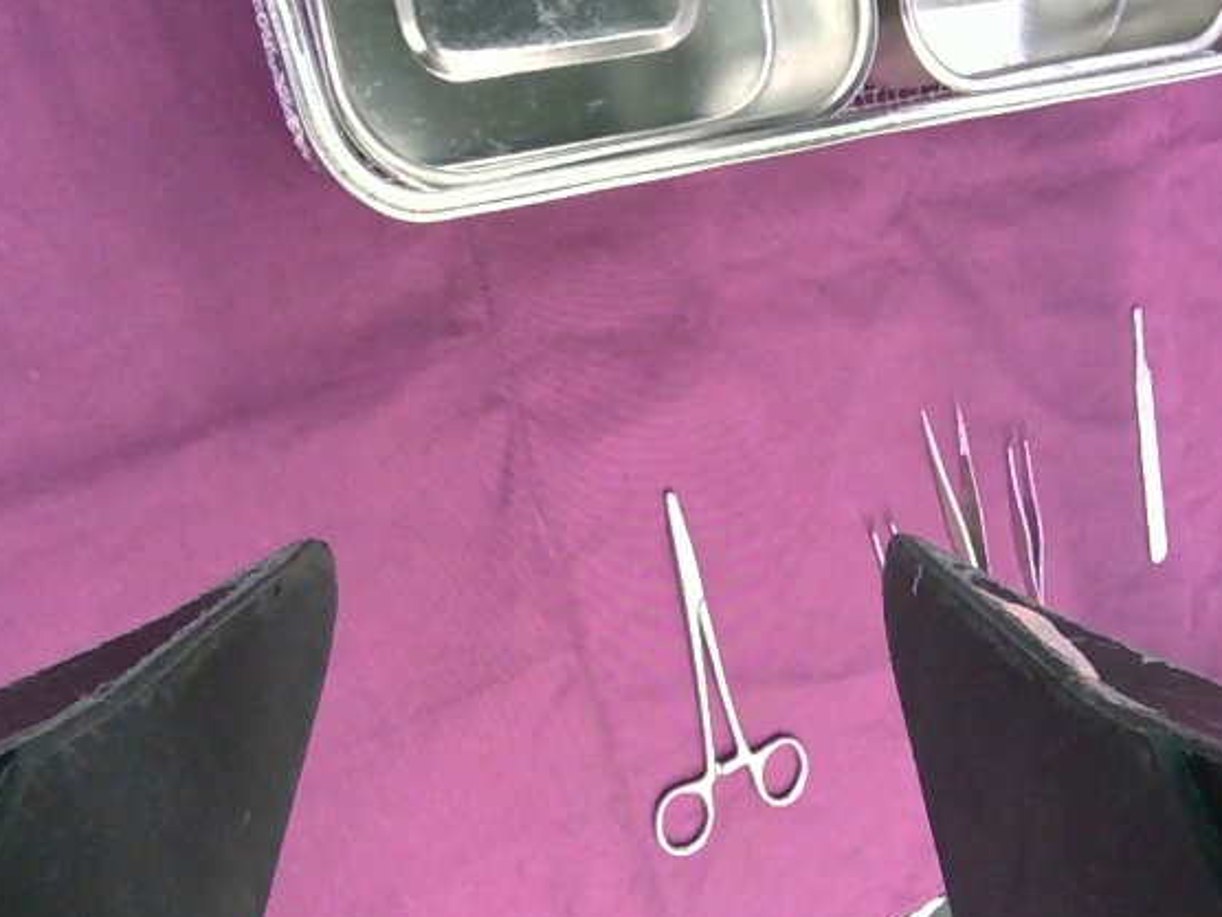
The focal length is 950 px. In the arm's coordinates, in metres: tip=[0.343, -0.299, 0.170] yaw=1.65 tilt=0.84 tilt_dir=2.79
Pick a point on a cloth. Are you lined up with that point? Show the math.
Cloth: pixel (75, 361)
Spot straight below the gripper: (398, 438)
Offset right in the image ≈ -0.083 m
Offset up in the image ≈ 0.027 m
Image right, in the arm's axes = (cos(yaw), sin(yaw)) = (cos(1.65), sin(1.65)) = (-0.079, 0.997)
Image up, in the arm's axes = (-sin(yaw), cos(yaw)) = (-0.997, -0.079)
Move = offset right × image right + offset up × image up = -0.083 × (-0.079, 0.997) + 0.027 × (-0.997, -0.079) = (-0.020, -0.085) m
Goal = tip + move = (0.343, -0.299) + (-0.020, -0.085) = (0.323, -0.384) m
Distance to move = √((-0.020)² + (-0.085)²) = 0.087 m
Lined up (within 0.02 m)? 0.087 ≥ 0.02, so no
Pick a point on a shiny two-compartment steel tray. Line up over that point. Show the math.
Shiny two-compartment steel tray: pixel (535, 53)
Spot straight below the gripper: (398, 438)
Offset right in the image ≈ 0.042 m
Offset up in the image ≈ 0.113 m
Image right, in the arm's axes = (cos(yaw), sin(yaw)) = (cos(1.65), sin(1.65)) = (-0.079, 0.997)
Image up, in the arm's axes = (-sin(yaw), cos(yaw)) = (-0.997, -0.079)
Move = offset right × image right + offset up × image up = 0.042 × (-0.079, 0.997) + 0.113 × (-0.997, -0.079) = (-0.116, 0.033) m
Goal = tip + move = (0.343, -0.299) + (-0.116, 0.033) = (0.227, -0.266) m
Distance to move = √((-0.116)² + 0.033²) = 0.121 m
Lined up already (within 0.02 m)? 0.121 ≥ 0.02, so no
